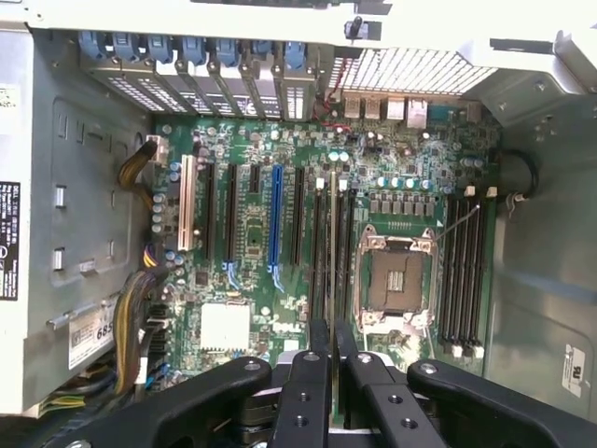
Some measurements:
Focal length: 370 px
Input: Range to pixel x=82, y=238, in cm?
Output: 24.6 cm.
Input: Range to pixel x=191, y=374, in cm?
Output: 34.4 cm.
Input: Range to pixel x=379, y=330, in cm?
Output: 34.4 cm.
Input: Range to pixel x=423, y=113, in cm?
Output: 31.0 cm.
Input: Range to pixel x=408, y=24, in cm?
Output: 18.8 cm.
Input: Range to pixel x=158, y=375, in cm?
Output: 33.7 cm.
